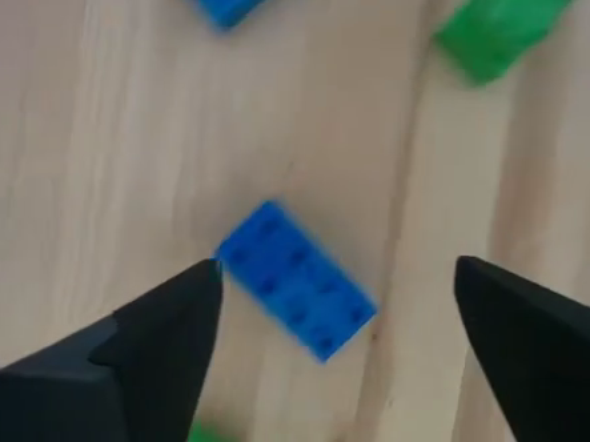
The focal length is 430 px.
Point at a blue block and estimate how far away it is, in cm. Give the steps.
Pixel: (281, 266)
Endpoints: (241, 224), (349, 338)
Span in the image = sqrt((349 - 241)^2 + (338 - 224)^2) = 157 px
Real span: about 6.5 cm
Distance from the camera = focal length * real span / span in the image = 430 * 6.5 / 157 = 17.8 cm
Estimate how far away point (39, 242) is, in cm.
18.5
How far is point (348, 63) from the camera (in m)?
0.192
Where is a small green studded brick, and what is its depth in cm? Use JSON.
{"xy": [509, 15], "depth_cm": 16.5}
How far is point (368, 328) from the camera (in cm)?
19.9
